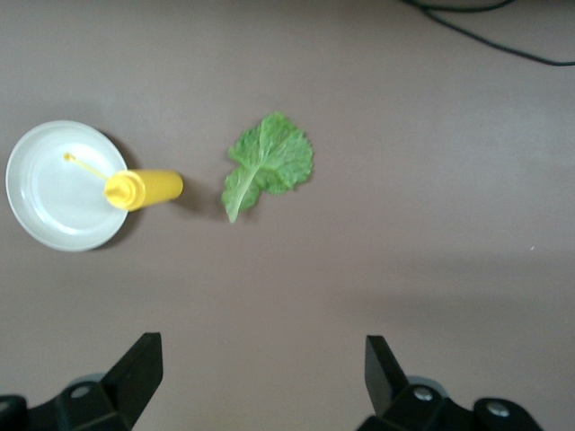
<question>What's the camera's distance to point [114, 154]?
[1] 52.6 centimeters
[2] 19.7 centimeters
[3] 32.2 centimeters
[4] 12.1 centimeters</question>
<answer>[1]</answer>
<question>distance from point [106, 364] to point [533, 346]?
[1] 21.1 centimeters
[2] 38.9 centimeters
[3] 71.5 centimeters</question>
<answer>[3]</answer>
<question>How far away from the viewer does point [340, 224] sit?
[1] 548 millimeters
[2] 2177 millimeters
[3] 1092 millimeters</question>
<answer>[1]</answer>
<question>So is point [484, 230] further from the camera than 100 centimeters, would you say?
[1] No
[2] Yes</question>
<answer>[1]</answer>
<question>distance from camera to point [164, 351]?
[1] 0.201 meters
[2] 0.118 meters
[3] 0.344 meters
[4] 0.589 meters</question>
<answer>[4]</answer>
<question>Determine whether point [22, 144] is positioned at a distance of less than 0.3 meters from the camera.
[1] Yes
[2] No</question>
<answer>[2]</answer>
